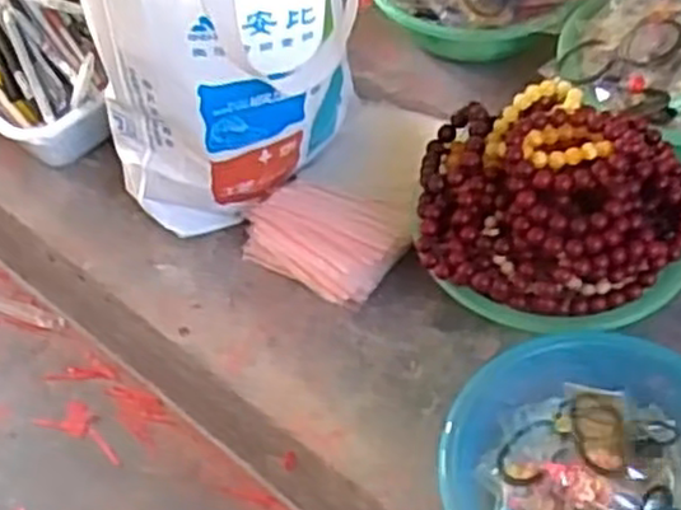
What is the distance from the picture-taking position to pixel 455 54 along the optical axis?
3.268 feet

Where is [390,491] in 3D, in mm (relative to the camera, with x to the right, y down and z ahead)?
(40, 190, 673)

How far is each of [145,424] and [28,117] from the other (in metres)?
0.344

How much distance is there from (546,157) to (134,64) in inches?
13.21

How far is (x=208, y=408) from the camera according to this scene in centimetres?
85.4

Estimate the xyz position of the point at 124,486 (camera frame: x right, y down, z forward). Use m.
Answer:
(-0.230, 0.248, 0.894)

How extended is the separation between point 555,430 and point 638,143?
246mm

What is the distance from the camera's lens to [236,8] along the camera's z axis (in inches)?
24.94

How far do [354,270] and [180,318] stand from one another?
0.171 meters

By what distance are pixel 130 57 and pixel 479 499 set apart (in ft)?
1.453

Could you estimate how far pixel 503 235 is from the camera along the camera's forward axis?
0.701 meters

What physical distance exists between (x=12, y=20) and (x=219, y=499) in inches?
21.13

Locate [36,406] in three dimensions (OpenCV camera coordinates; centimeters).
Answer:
(-34.4, 17.3, 96.0)

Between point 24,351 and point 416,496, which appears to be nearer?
point 416,496

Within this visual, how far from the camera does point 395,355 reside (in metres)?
0.754

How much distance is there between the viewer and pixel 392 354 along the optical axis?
2.480 feet

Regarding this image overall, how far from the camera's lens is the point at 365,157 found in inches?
33.71

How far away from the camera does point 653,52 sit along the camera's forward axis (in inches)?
33.47

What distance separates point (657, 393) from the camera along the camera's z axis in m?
0.677
